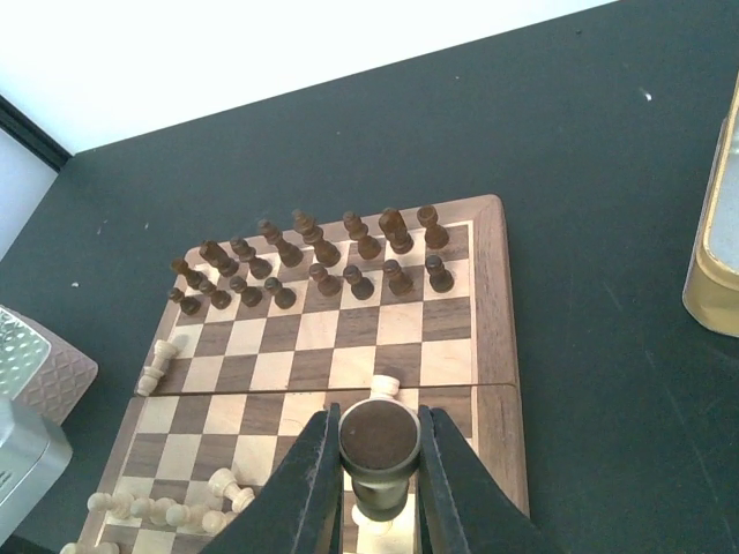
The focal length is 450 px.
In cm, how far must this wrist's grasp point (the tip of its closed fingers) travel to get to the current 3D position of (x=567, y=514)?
18.7

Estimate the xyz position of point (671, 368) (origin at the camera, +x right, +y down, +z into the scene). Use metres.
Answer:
(0.168, 0.049, 0.244)

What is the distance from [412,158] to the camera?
414mm

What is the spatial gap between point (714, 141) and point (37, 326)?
613 mm

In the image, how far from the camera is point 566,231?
314 mm

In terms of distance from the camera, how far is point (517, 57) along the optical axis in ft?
1.437

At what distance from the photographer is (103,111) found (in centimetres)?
69.2

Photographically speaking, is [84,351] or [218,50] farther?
[218,50]

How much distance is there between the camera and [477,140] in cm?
39.6

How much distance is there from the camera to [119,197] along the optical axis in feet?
1.943

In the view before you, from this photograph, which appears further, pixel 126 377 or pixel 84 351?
pixel 84 351

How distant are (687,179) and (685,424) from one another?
0.167 metres

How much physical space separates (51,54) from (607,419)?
78.1cm

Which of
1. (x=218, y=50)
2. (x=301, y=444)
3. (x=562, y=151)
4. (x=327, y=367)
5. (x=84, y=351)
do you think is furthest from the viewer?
(x=218, y=50)

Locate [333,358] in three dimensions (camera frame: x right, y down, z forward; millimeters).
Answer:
(-21, 53, 301)

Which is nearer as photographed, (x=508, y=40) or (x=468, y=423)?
(x=468, y=423)

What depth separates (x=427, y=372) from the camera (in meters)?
0.270

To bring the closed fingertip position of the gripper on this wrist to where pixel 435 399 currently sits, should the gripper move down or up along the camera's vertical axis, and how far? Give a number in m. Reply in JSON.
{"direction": "down", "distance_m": 0.036}

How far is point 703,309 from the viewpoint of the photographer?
0.241m

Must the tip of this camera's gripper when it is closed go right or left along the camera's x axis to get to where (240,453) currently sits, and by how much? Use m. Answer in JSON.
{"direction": "left", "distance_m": 0.083}

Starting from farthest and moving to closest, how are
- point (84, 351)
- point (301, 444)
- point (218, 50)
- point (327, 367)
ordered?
point (218, 50) > point (84, 351) > point (327, 367) > point (301, 444)

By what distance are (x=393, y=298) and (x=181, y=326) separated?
18.5 cm

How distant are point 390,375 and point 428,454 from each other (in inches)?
8.21

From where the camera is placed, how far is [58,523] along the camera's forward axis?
0.345m

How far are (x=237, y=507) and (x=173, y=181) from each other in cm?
42.6

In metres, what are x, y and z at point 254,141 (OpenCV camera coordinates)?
(-0.131, -0.163, 0.537)

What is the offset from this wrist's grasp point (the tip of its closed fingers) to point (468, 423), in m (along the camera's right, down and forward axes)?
(0.053, 0.046, 0.150)
